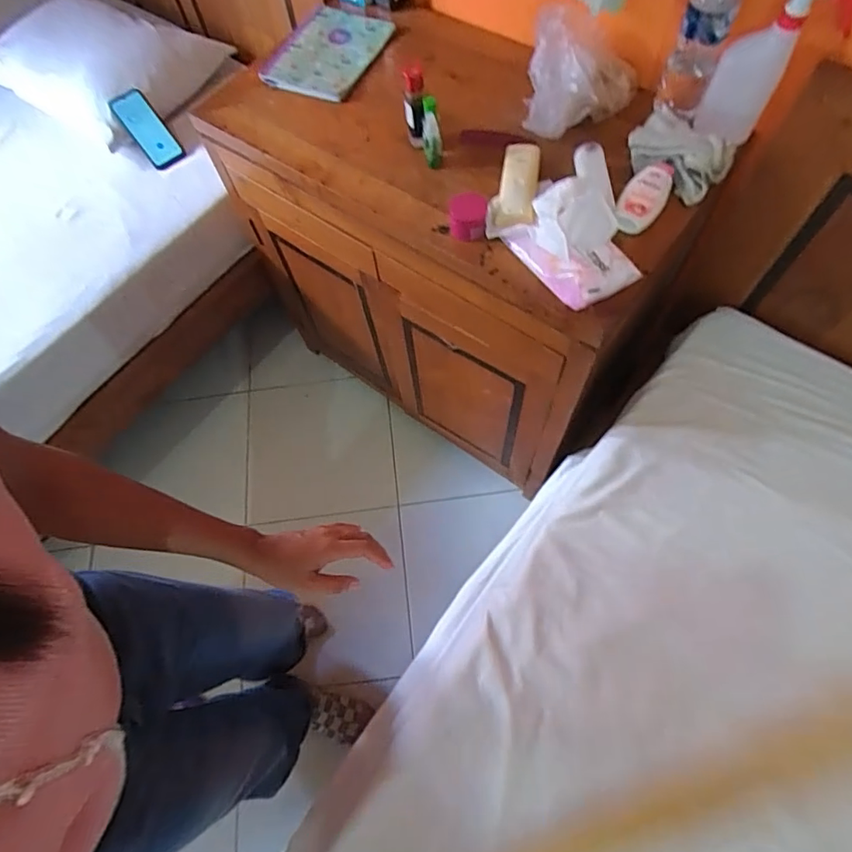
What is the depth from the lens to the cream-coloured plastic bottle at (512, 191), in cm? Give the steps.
Edges: (512, 144), (500, 237)
Physical size across the view: about 13.5 cm
Size in the image = sqrt((512 - 500)^2 + (237 - 144)^2) = 94 px
Focal length: about 530 px
Distance from the camera = focal length * physical size / size in the image = 530 * 13.5 / 94 = 76.1 cm
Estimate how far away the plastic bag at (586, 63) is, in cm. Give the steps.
Edges: (557, 3), (557, 139)
Physical size across the view: about 20.0 cm
Size in the image = 139 - 3 = 136 px
Distance from the camera = focal length * physical size / size in the image = 530 * 20.0 / 136 = 77.9 cm
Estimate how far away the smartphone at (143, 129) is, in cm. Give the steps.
Edges: (120, 95), (172, 165)
Physical size across the view: about 19.4 cm
Size in the image = sqrt((172 - 120)^2 + (165 - 95)^2) = 87 px
Distance from the camera = focal length * physical size / size in the image = 530 * 19.4 / 87 = 118.2 cm
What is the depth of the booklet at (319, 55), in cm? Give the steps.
Edges: (259, 77), (394, 25)
Physical size across the view: about 25.3 cm
Size in the image = sqrt((394 - 259)^2 + (77 - 25)^2) = 145 px
Distance from the camera = focal length * physical size / size in the image = 530 * 25.3 / 145 = 92.5 cm
